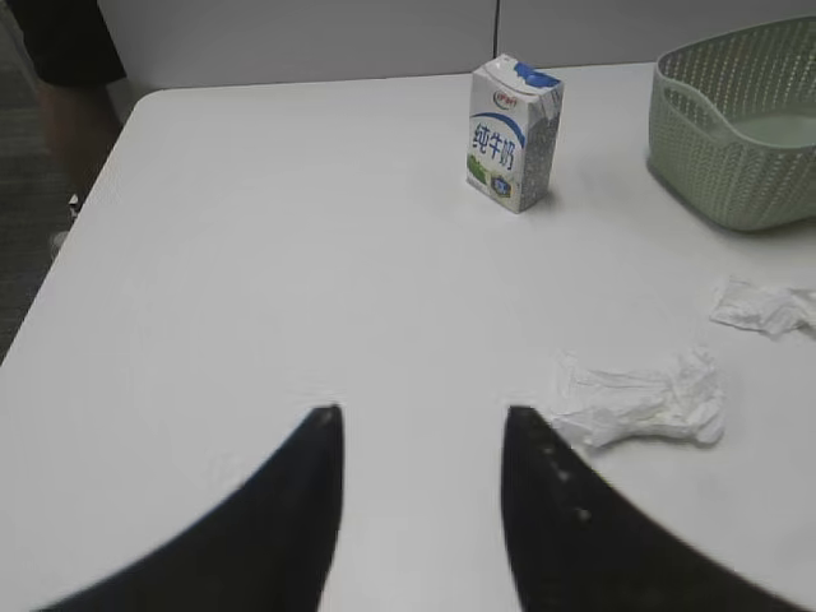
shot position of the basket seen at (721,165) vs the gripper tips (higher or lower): higher
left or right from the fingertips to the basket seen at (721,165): right
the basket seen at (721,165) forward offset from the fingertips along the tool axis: 0.356 meters
